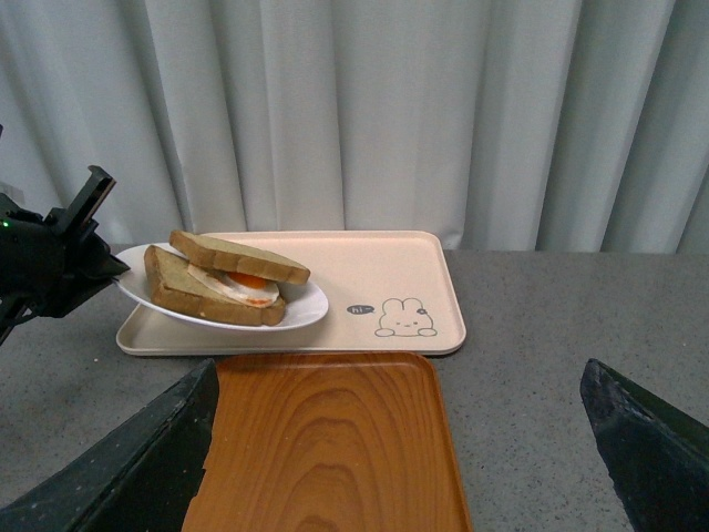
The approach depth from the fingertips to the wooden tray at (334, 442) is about 6.7 in.
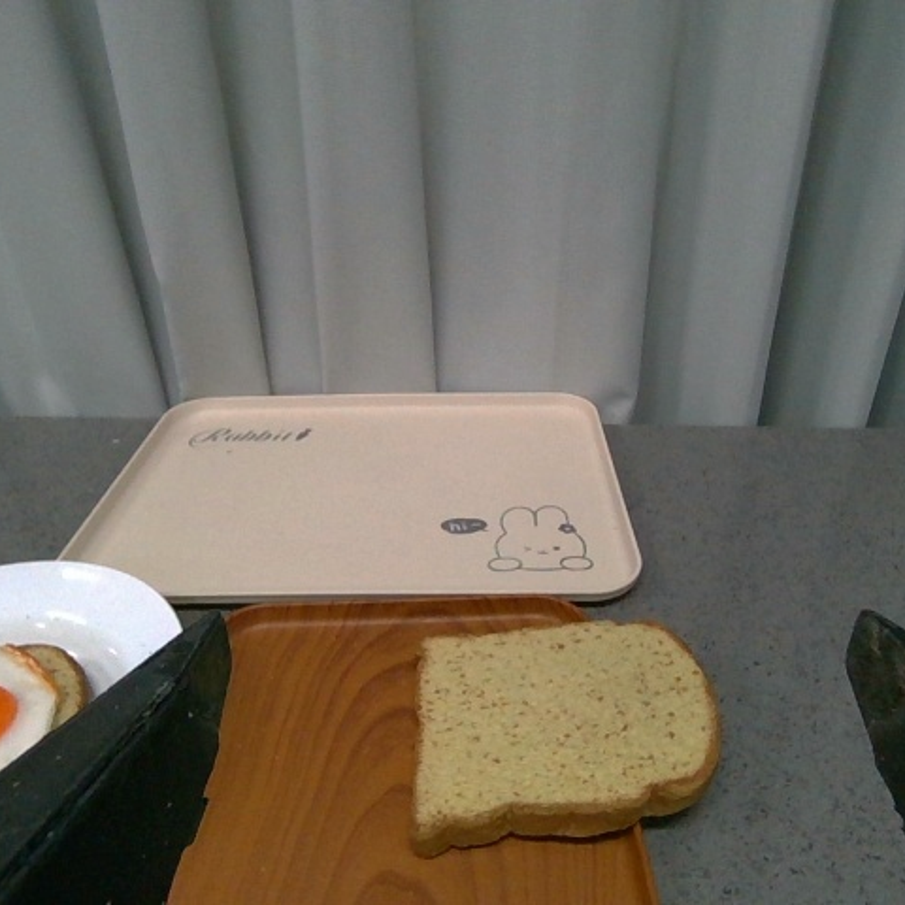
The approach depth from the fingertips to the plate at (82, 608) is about 10.1 in.
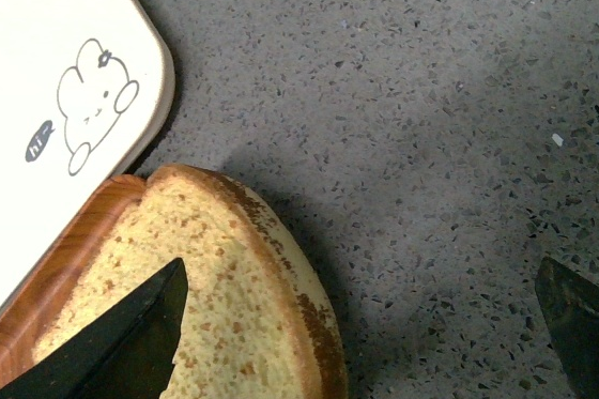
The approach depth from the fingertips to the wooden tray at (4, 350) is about 2.9 in.
